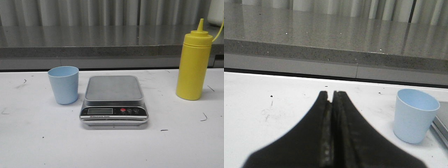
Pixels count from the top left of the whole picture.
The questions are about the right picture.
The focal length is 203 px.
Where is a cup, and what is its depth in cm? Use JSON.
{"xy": [415, 115], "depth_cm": 35.6}
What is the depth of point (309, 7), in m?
1.174
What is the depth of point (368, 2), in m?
1.184
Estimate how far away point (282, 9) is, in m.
1.114
